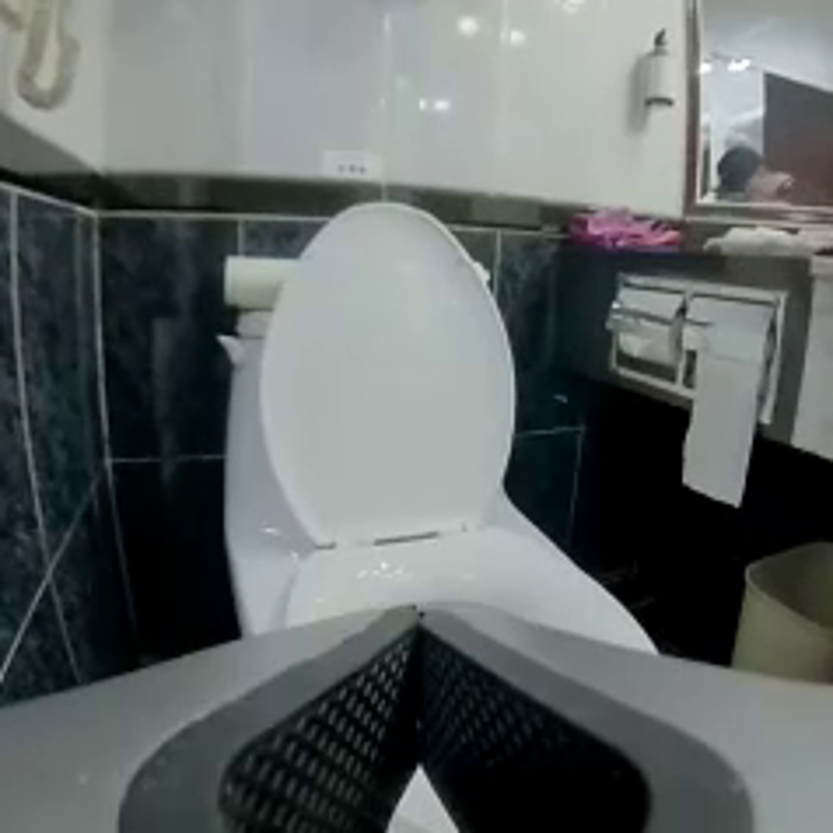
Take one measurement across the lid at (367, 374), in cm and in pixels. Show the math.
Real span ≈ 34.9 cm
Opposite edges: (264, 374), (512, 374)
Apparent span = 512 - 264 = 248 px
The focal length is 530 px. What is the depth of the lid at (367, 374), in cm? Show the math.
Distance from the camera = focal length × real span / apparent span = 530 × 34.9 / 248 = 74.6 cm
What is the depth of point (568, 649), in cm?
8.5
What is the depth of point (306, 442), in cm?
65.3
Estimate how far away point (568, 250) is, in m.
0.994
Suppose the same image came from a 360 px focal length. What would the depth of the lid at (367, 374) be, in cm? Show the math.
Distance from the camera = focal length × real span / apparent span = 360 × 34.9 / 248 = 50.7 cm
